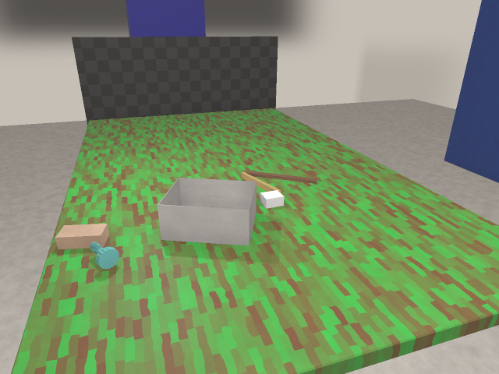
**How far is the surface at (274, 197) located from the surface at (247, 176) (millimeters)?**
170 mm.

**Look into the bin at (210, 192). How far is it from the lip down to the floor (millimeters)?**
77 mm.

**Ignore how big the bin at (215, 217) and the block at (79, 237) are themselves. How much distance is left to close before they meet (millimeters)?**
108 mm.

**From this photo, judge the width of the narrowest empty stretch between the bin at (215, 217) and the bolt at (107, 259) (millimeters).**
95 mm.

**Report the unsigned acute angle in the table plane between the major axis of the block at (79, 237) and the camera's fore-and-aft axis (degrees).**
84°.

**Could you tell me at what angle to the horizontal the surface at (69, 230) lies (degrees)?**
0°.

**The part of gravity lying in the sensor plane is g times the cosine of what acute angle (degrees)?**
24°.

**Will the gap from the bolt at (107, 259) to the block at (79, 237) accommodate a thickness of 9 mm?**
Yes.

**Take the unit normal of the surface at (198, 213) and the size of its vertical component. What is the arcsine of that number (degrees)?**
0°.

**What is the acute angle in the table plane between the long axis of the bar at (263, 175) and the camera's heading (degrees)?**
73°.

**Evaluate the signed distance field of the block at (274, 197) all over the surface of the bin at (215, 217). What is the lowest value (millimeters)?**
32 mm.

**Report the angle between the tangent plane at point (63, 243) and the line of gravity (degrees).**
0°.

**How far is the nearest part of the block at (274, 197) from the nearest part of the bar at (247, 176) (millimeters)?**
12 mm.

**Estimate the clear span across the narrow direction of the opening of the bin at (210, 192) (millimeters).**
135 mm.

